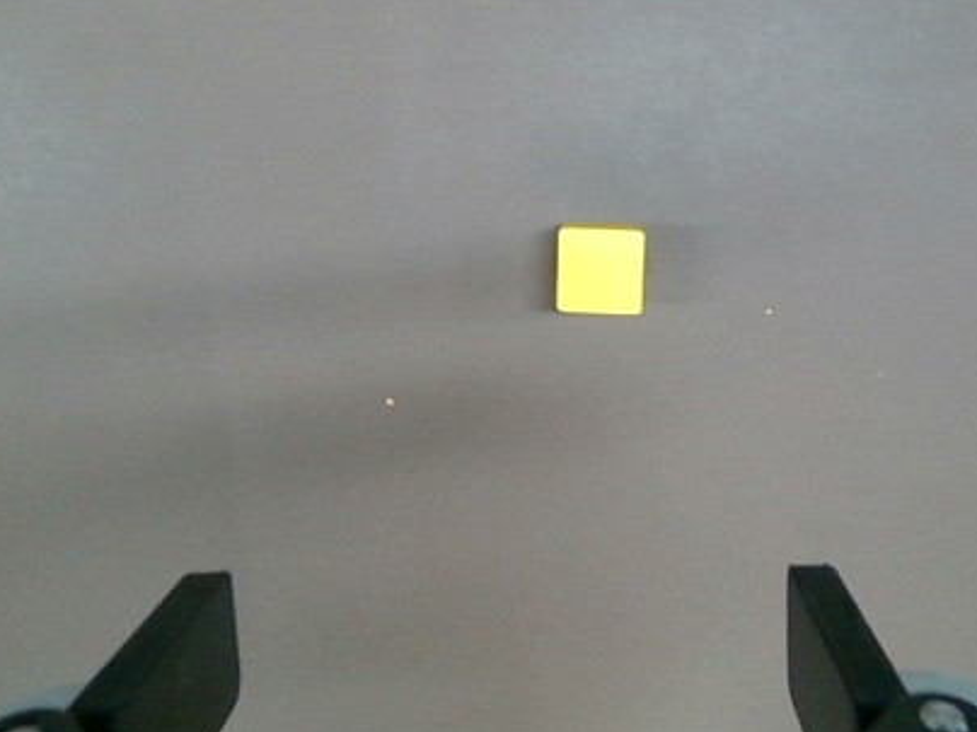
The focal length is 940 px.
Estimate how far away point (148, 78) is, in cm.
57.4
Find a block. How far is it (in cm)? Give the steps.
Position in the image: (600, 271)
Edge pixels: (555, 269), (646, 269)
Size in pixels = 646 - 555 = 91 px
Physical size ≈ 5.3 cm
Depth = focal length * physical size / size in pixels = 940 * 5.3 / 91 = 54.7 cm
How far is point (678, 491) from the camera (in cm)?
59.5
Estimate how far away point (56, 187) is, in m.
0.582
